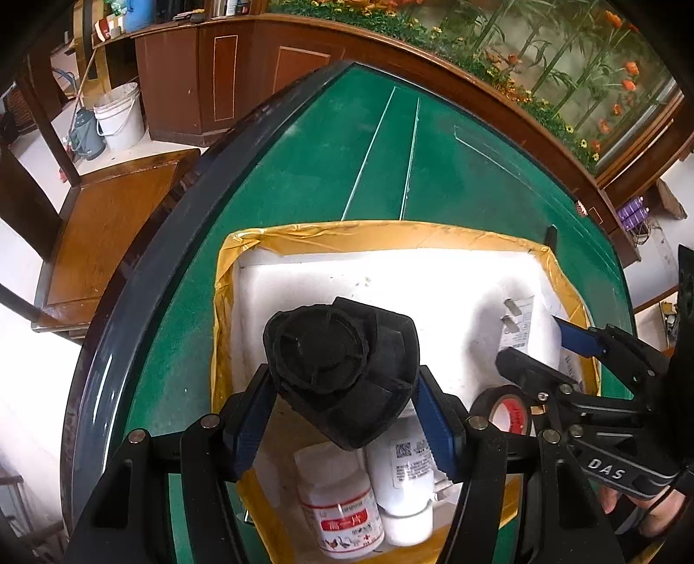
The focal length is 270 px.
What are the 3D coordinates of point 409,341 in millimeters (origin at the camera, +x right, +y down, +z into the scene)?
(29, 19, 112)

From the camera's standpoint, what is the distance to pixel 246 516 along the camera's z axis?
105mm

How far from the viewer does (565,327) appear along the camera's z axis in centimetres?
14.0

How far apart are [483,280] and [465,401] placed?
103mm

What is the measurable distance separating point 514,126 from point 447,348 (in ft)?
3.91

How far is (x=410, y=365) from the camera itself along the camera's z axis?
4.23 inches

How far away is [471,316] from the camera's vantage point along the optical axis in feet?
0.62

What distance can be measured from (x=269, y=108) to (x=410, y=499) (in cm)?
34.6

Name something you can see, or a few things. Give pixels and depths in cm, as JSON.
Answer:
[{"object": "plain white bottle", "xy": [405, 482], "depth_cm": 10.4}, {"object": "red label", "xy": [342, 516], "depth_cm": 8.9}]

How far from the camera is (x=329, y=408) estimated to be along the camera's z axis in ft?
0.31

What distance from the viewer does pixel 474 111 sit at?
0.81m

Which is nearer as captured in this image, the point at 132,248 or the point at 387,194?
the point at 132,248

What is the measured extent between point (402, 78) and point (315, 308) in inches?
19.13

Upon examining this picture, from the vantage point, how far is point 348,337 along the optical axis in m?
0.11

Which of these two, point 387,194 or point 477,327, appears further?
point 387,194

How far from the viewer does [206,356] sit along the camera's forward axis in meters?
0.14

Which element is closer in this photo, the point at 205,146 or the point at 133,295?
the point at 133,295

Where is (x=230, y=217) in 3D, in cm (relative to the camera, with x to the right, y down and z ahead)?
(-7.9, -5.7, 17.1)
